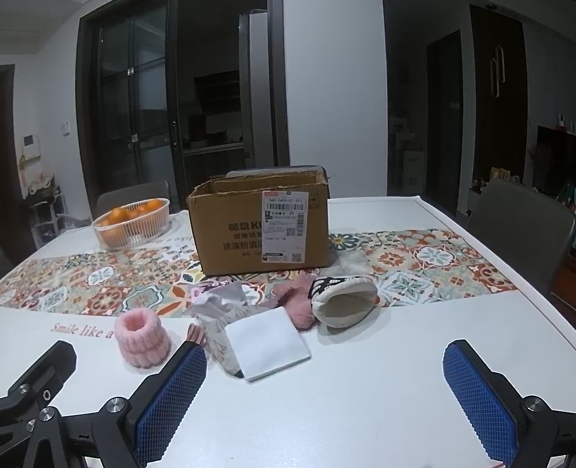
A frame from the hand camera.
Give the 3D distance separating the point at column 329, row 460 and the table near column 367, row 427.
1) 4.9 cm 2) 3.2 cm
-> 1
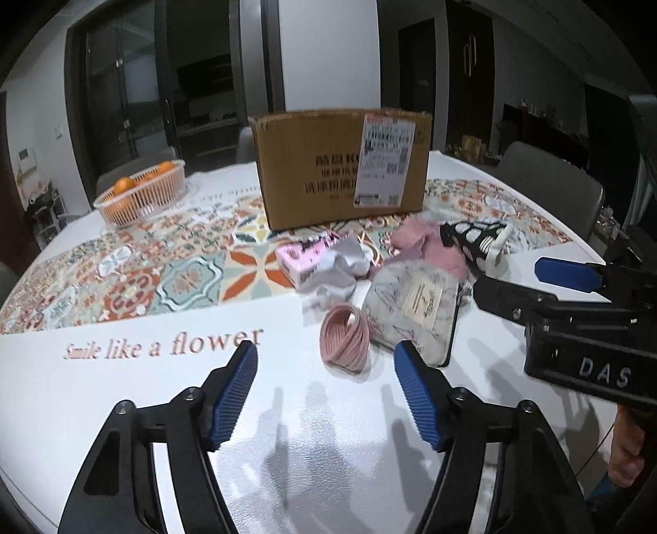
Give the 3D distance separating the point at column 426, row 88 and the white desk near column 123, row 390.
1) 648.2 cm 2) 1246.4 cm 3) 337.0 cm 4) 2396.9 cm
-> 3
